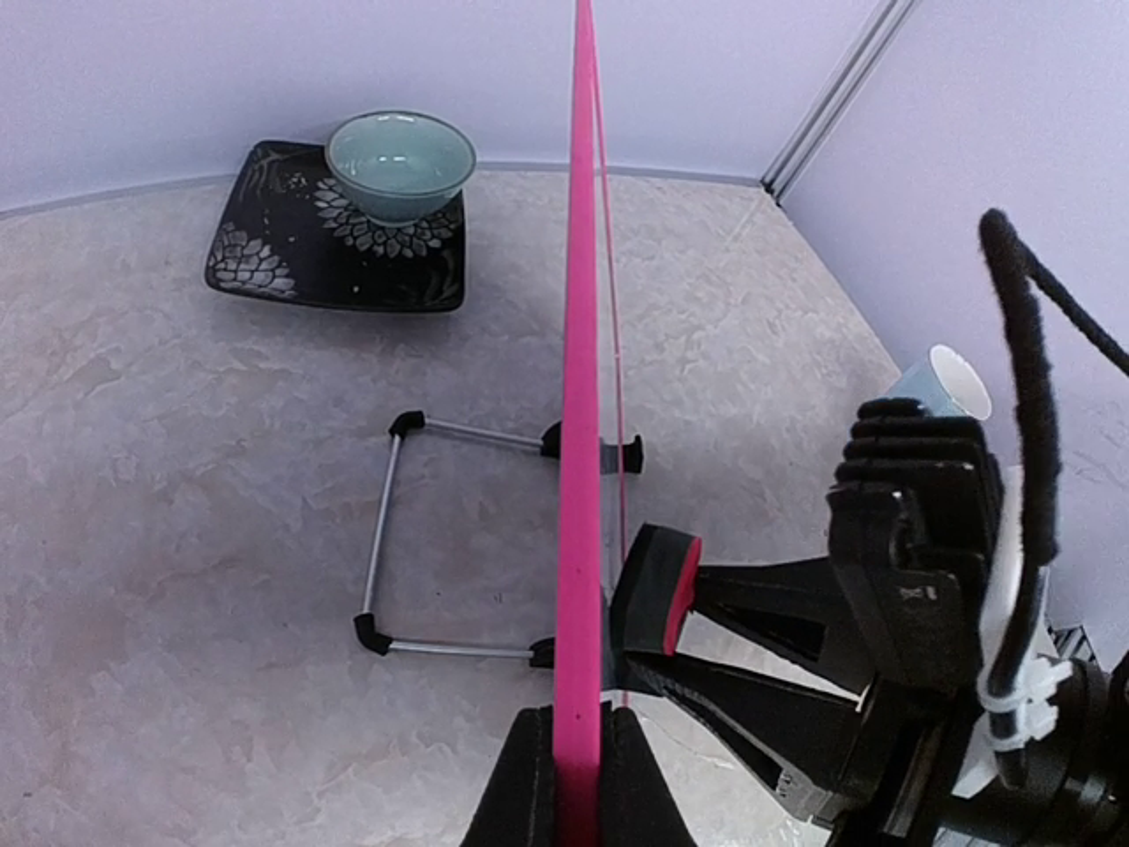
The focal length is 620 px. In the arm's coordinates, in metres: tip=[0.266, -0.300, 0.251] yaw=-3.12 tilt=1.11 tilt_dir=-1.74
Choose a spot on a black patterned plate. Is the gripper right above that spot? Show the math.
Black patterned plate: at (291, 242)
Going straight down, the gripper lands at: (404, 782)
Gap right in the picture: about -0.137 m
Gap up in the picture: about 0.359 m
Picture right, in the arm's axes = (cos(yaw), sin(yaw)) = (cos(-3.12), sin(-3.12)) = (-1.000, -0.022)
Picture up, in the arm's axes = (-sin(yaw), cos(yaw)) = (0.022, -1.000)
Move = gap right * picture right + gap up * picture up = -0.137 * (-1.000, -0.022) + 0.359 * (0.022, -1.000) = (0.145, -0.356) m
New position = tip + move = (0.266, -0.300) + (0.145, -0.356) = (0.411, -0.656) m
Length of the move = sqrt(0.145^2 + (-0.356)^2) = 0.384 m
Lined up (within 0.02 m)? 0.384 >= 0.02, so no
